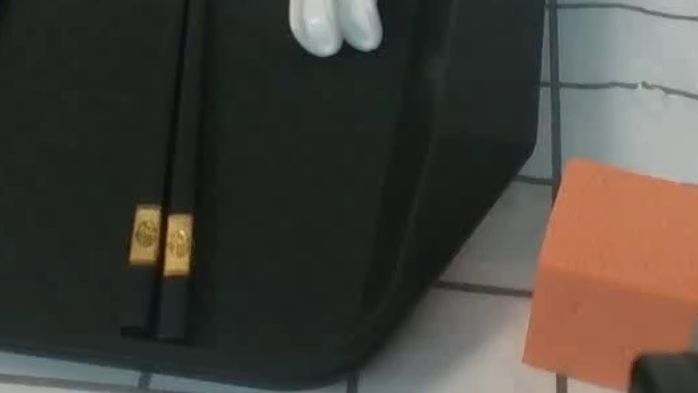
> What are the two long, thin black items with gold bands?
They are a pair of chopsticks.
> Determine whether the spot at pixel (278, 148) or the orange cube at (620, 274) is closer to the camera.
the orange cube at (620, 274)
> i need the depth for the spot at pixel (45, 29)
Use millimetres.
about 390mm
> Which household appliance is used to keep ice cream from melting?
A freezer
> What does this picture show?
A black tray holding a pair of black chopsticks and part of a glossy white object sits on a white surface with dark grid lines, next to an orange block.
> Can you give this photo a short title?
Chopsticks on a black tray
